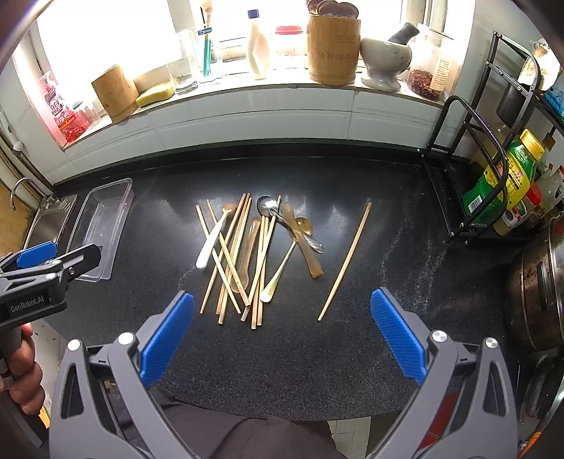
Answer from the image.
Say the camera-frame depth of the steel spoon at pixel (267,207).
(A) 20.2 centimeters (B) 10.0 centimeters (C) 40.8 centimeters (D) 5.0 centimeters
C
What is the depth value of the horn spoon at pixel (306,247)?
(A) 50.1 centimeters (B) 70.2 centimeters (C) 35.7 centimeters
C
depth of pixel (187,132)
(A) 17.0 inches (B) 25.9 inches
A
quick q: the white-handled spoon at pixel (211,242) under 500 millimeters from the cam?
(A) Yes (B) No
A
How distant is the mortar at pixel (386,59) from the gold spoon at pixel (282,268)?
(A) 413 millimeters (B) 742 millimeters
A
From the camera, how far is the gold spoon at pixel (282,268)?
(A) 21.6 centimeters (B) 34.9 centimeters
B
